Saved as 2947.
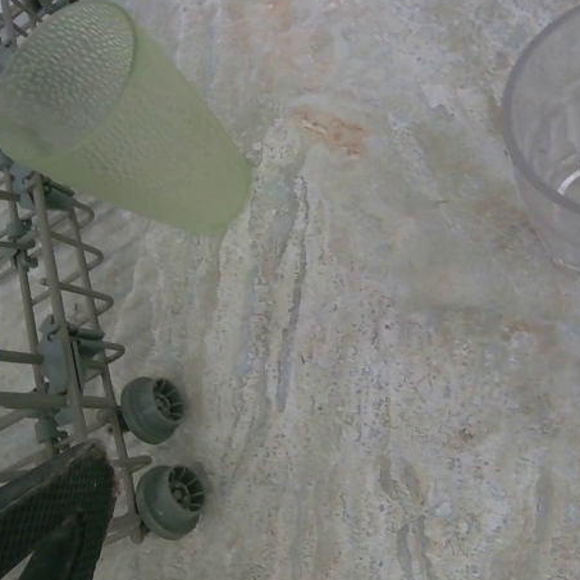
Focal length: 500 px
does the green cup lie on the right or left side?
left
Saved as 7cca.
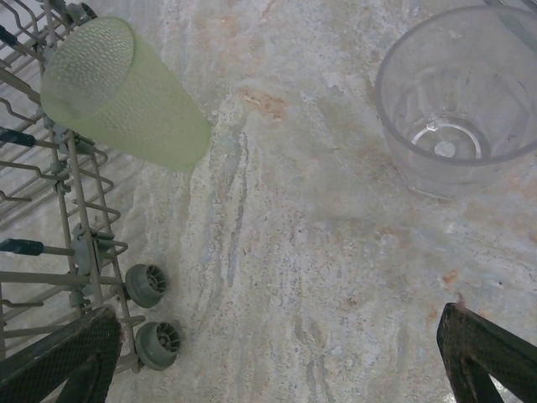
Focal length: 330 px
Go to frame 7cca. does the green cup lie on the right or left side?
left
